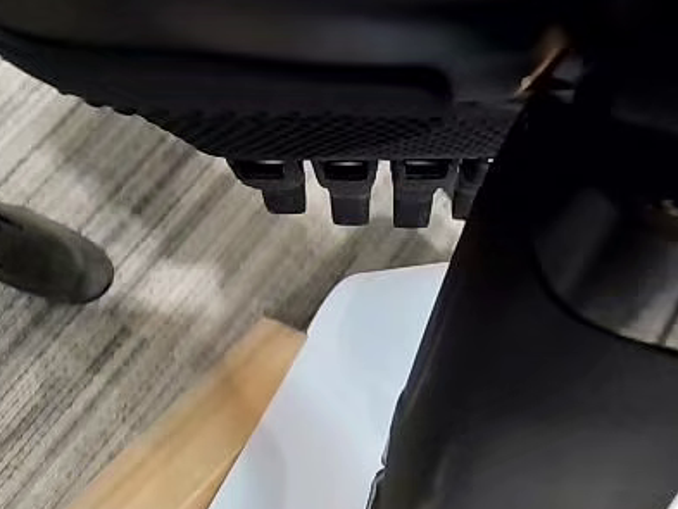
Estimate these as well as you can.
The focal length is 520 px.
Input: The point at <413, 92> and the point at <199, 418>: which is further from the camera?
A) the point at <199, 418> B) the point at <413, 92>
Output: A
Input: What's the length of the vector from the point at <199, 418> to the point at <94, 254>?
A) 18 centimeters B) 27 centimeters C) 40 centimeters
Output: A
Input: The point at <152, 383> is less than 100 centimeters from camera, true?
A) No B) Yes
Output: B
Input: Where along the depth axis is the point at <59, 278>, counting from the camera?
A) 110 centimeters B) 50 centimeters C) 240 centimeters
Output: B
Input: The point at <94, 254> is how far from the camera?
A) 13 centimeters B) 26 centimeters C) 52 centimeters D) 6 centimeters
Output: C
Input: Estimate how far from the lens the point at <114, 427> is.
A) 54 centimeters B) 29 centimeters C) 8 centimeters D) 15 centimeters
Output: A
Input: At what distance from the camera does the point at <287, 313> appear?
A) 97 centimeters B) 60 centimeters C) 157 centimeters
Output: B
